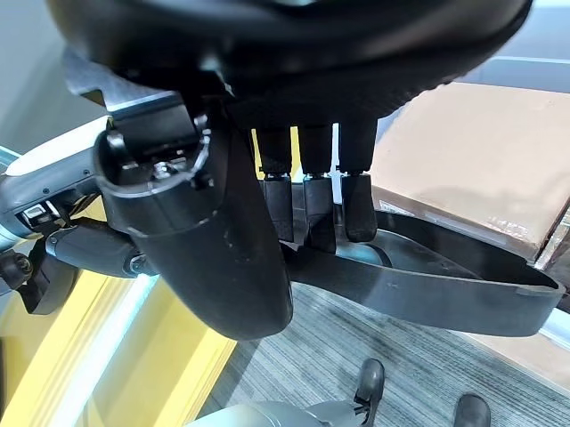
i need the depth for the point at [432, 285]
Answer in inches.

Approximately 3.9 in.

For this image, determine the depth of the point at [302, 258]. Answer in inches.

Approximately 4.6 in.

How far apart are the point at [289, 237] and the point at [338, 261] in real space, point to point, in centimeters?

Approximately 3.1 cm.

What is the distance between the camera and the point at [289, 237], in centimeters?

Approximately 13.1 cm.

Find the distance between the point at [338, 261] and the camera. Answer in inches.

Approximately 4.3 in.

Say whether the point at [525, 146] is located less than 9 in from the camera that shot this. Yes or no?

No.

